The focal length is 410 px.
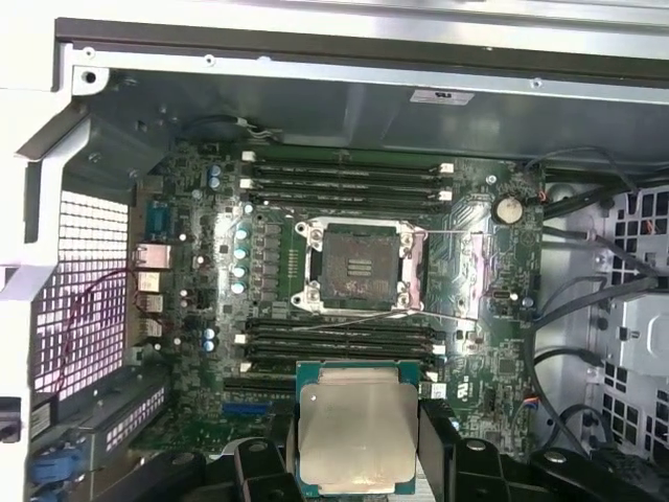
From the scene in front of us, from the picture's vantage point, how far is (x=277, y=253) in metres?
0.32

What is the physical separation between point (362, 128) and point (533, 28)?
116 millimetres

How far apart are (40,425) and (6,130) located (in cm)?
12.9

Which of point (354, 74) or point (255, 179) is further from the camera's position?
point (255, 179)

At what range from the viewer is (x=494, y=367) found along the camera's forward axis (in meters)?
0.33

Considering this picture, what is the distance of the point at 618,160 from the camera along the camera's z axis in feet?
0.99

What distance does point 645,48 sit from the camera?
174 millimetres

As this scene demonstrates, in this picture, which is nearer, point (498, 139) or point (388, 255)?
point (498, 139)

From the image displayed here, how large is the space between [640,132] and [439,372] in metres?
0.21

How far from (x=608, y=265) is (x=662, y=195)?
0.07m

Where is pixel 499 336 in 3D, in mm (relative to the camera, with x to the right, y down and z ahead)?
(131, 64, 328)

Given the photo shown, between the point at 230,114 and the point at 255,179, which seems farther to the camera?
the point at 255,179

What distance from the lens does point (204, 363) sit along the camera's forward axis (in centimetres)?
32.3

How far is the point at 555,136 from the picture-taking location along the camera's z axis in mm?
257

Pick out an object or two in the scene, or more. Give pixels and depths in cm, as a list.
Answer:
- cpu (358, 433): 14.4 cm
- black square socket (355, 267): 32.2 cm

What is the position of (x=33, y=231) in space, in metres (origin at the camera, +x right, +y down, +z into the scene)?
(-0.136, -0.011, 0.185)

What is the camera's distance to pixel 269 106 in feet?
0.76

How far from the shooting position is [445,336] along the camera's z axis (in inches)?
12.81
